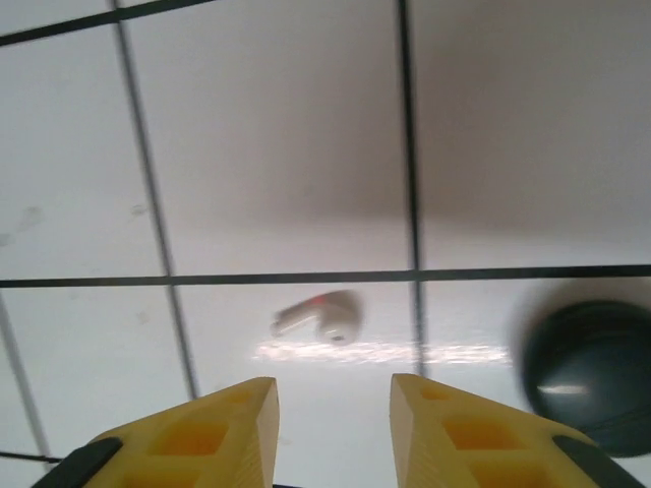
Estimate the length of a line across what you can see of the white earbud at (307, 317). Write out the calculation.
Physical size ≈ 3.5 cm
Endpoints: (274, 317), (362, 317)
Size in the image = 362 - 274 = 88 px
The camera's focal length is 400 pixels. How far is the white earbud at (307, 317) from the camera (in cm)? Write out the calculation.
Distance = focal length · physical size / size in the image = 400 · 3.5 / 88 = 15.9 cm
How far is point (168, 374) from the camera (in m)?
0.179
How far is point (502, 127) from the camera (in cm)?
12.2
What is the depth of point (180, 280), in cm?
16.4
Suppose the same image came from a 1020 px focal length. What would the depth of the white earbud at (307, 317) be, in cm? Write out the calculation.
Distance = focal length · physical size / size in the image = 1020 · 3.5 / 88 = 40.6 cm
